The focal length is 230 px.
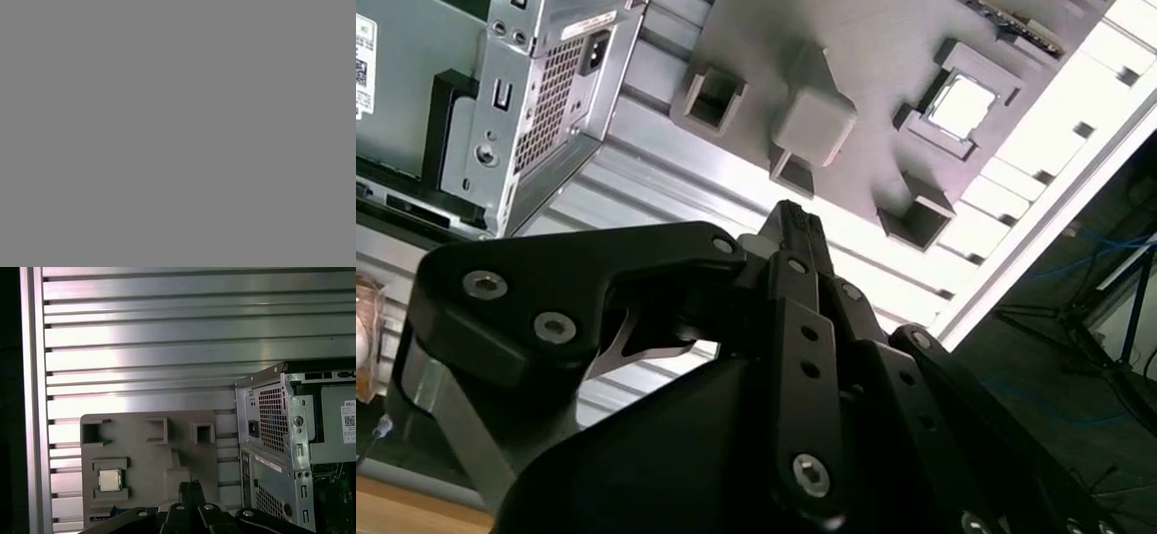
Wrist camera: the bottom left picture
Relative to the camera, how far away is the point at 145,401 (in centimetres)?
37.4

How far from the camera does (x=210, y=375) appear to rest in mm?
381

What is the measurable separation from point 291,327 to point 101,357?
32.9 cm

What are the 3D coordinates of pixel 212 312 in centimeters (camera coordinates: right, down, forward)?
(5.9, -15.0, 38.6)

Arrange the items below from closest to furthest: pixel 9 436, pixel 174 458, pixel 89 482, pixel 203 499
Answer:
pixel 203 499
pixel 174 458
pixel 89 482
pixel 9 436

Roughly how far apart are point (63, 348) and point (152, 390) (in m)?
0.165

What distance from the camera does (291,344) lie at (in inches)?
15.33

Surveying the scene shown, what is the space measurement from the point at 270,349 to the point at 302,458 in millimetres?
234

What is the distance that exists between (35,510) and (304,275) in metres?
0.603

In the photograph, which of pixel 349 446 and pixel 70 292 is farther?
pixel 70 292

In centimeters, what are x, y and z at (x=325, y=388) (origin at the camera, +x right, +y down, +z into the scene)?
(14.7, -1.2, 22.3)

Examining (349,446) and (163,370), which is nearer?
(349,446)

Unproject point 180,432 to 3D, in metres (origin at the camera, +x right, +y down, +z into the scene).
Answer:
(0.004, 0.053, 0.368)

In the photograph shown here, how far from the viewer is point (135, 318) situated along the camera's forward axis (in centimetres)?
38.0

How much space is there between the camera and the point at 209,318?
15.17 inches

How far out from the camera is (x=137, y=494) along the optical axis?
14.19 inches

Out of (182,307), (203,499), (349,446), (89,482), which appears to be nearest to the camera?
(203,499)

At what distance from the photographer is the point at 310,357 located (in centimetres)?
39.0

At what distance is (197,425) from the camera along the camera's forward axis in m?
0.331

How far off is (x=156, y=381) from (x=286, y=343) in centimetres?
23.4

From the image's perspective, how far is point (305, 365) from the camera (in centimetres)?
21.3

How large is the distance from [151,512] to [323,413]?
0.200m

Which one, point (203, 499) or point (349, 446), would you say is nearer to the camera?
point (203, 499)
